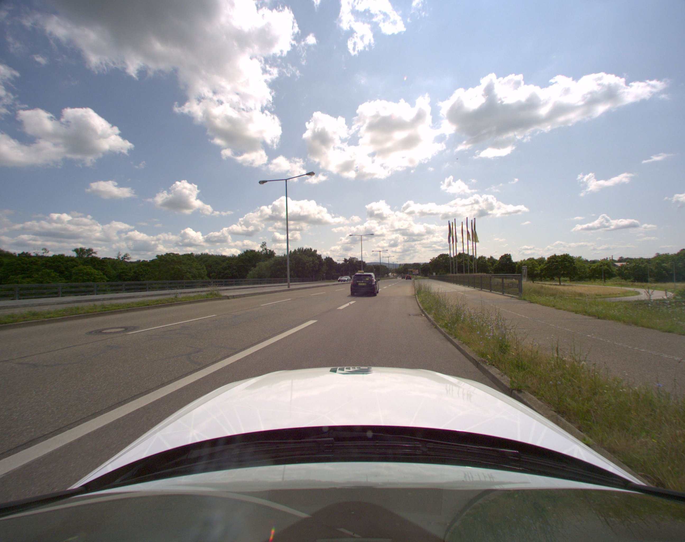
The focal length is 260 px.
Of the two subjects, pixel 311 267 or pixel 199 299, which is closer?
pixel 199 299

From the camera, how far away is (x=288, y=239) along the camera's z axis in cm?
2397

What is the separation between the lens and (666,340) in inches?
187

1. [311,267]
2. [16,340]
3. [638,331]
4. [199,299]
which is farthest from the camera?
[311,267]

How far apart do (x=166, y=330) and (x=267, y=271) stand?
66.6 meters

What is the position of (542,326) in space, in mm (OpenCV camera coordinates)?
(4726, 1374, 6203)

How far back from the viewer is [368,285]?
16358mm

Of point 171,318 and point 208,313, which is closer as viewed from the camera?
point 171,318

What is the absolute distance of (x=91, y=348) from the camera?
16.9ft

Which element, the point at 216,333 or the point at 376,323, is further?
the point at 376,323

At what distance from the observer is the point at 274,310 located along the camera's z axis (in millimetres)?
10563

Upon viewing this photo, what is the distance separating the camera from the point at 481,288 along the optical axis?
1809cm

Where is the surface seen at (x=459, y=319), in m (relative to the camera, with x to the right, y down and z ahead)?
(2.75, 1.21, 6.26)

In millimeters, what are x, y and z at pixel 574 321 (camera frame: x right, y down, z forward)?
(5796, 1317, 6552)

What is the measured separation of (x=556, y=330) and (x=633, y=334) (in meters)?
1.23

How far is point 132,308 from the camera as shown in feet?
32.3

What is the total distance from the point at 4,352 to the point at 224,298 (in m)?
9.72

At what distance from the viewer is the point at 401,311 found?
33.5ft

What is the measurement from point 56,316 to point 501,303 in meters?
15.3

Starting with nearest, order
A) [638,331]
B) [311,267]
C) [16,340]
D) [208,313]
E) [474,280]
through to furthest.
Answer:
[638,331], [16,340], [208,313], [474,280], [311,267]

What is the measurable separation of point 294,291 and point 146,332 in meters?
14.9

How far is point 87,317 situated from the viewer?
8436 mm

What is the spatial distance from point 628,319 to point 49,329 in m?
14.8
